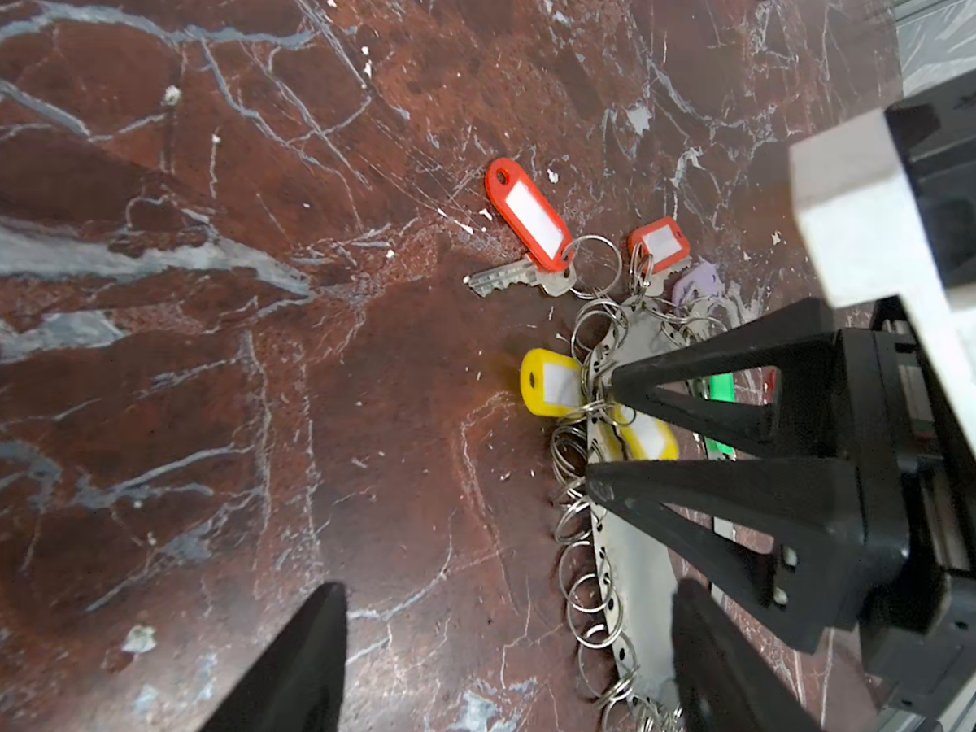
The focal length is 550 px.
When a scanner sweeps this picture from top to bottom, does it reach the red tag @ (x=519, y=200) earlier than the yellow tag @ (x=551, y=373)?
Yes
If someone viewed this photo upside down, would the yellow tag @ (x=551, y=373) look higher than the red tag @ (x=519, y=200) to them?
Yes
